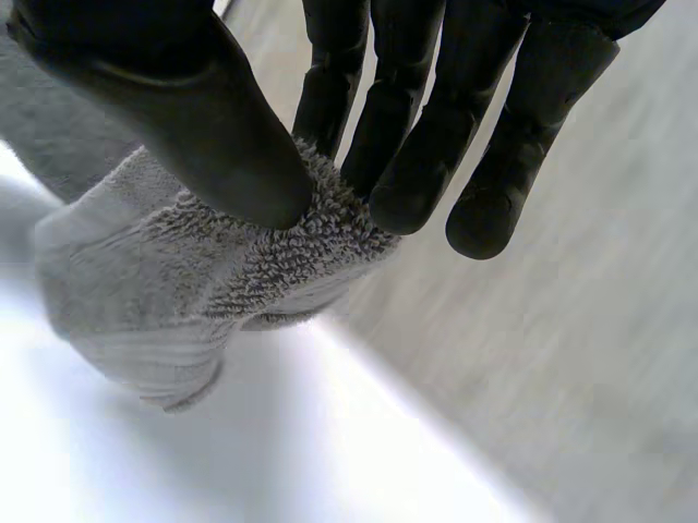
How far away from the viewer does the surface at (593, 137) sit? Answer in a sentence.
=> Along the camera's viewing axis, the surface at (593, 137) is 0.505 m out.
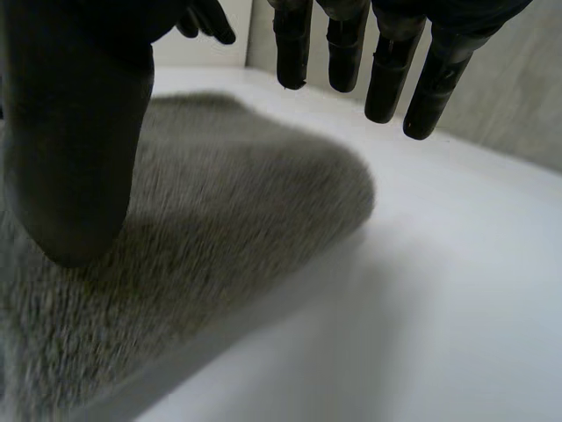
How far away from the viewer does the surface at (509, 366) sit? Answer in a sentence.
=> Along the camera's viewing axis, the surface at (509, 366) is 0.195 m out.
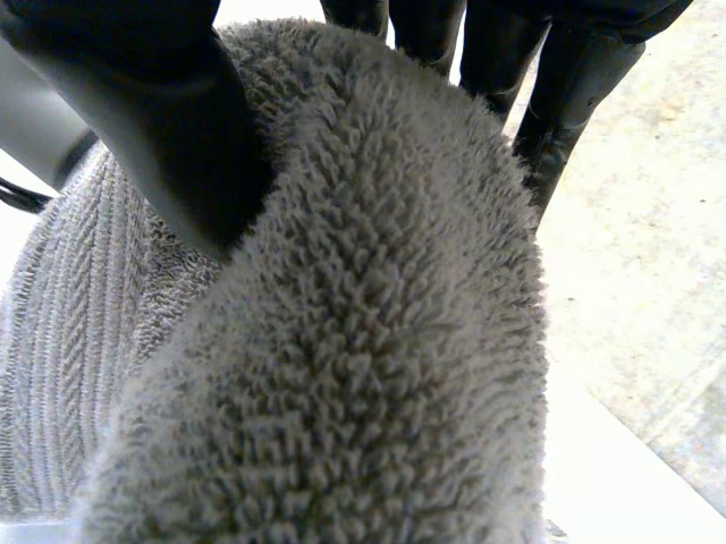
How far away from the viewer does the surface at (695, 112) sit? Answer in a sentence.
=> Along the camera's viewing axis, the surface at (695, 112) is 0.624 m out.
